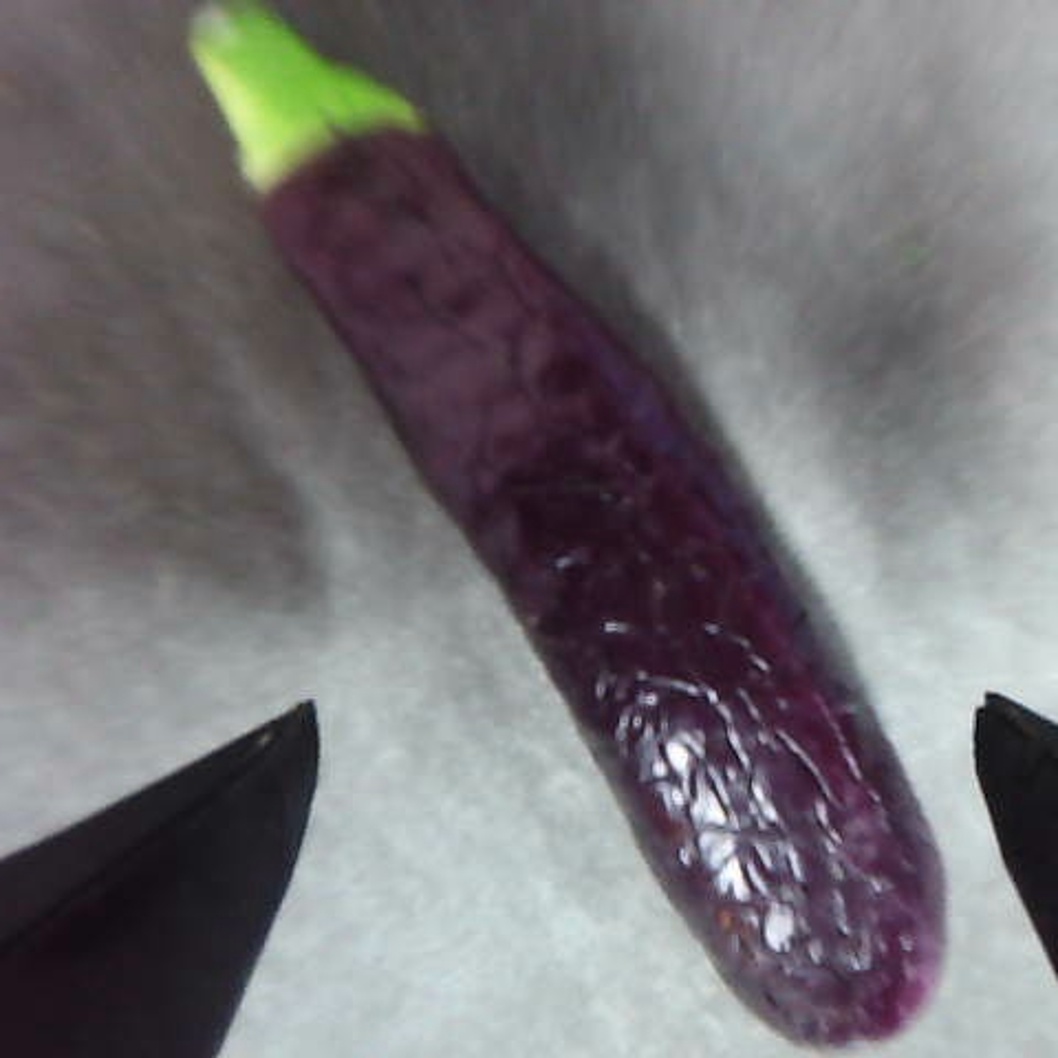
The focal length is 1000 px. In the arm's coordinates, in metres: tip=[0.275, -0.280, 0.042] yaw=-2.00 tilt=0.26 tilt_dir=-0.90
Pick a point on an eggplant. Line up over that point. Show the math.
Eggplant: pixel (635, 642)
Where the gripper would land: (650, 732)
Offset right in the image ≈ -0.002 m
Offset up in the image ≈ 0.013 m
Image right, in the arm's axes = (cos(yaw), sin(yaw)) = (cos(-2.00), sin(-2.00)) = (-0.416, -0.909)
Image up, in the arm's axes = (-sin(yaw), cos(yaw)) = (0.909, -0.416)
Move = offset right * image right + offset up * image up = -0.002 * (-0.416, -0.909) + 0.013 * (0.909, -0.416) = (0.013, -0.004) m
Target = tip + move = (0.275, -0.280) + (0.013, -0.004) = (0.288, -0.284) m
Distance to move = sqrt(0.013^2 + (-0.004)^2) = 0.014 m
Lined up before the move (within 0.02 m)? 0.014 < 0.02, so yes
